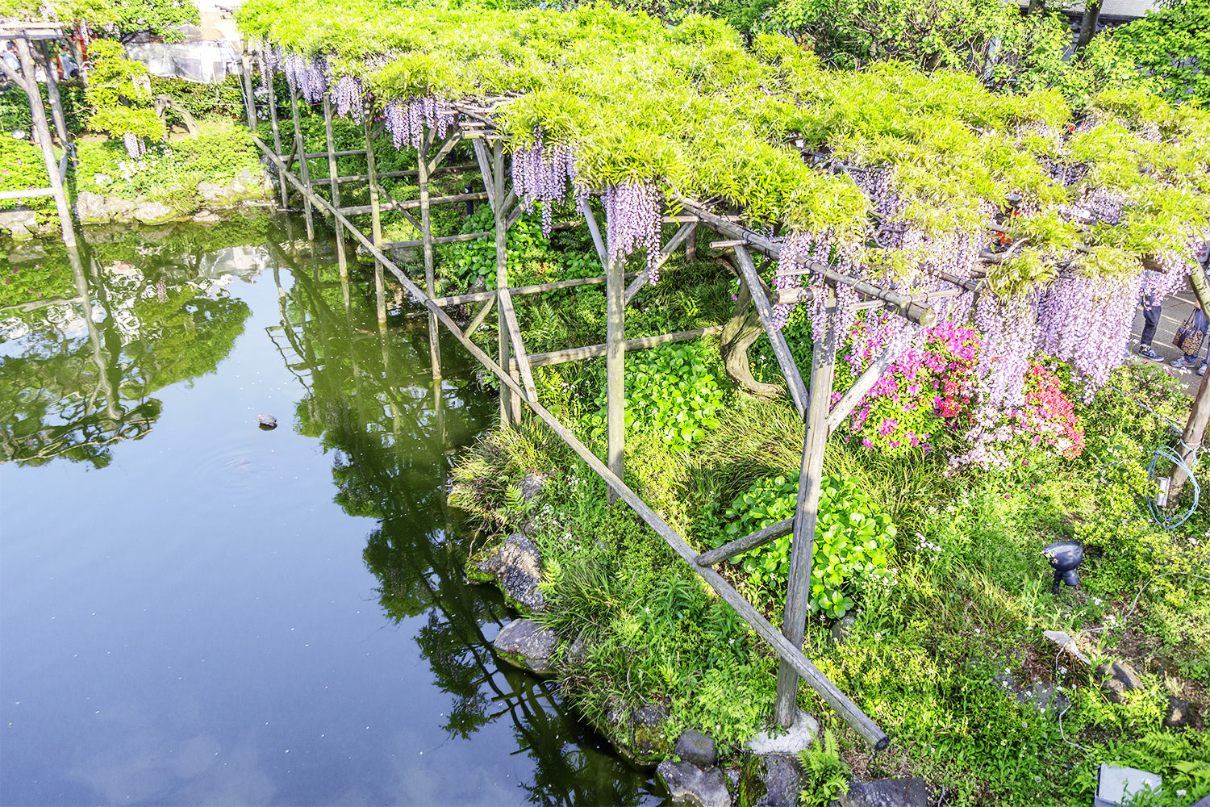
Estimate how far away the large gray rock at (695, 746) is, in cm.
485.2
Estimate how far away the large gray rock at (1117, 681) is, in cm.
443.4
